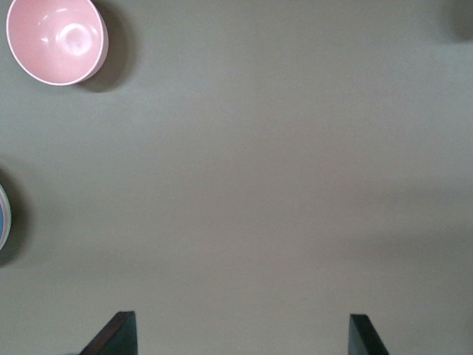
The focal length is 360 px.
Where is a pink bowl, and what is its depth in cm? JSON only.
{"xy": [57, 35], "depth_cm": 52.5}
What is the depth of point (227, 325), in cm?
62.0
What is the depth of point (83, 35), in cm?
52.7
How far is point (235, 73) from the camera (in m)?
0.538
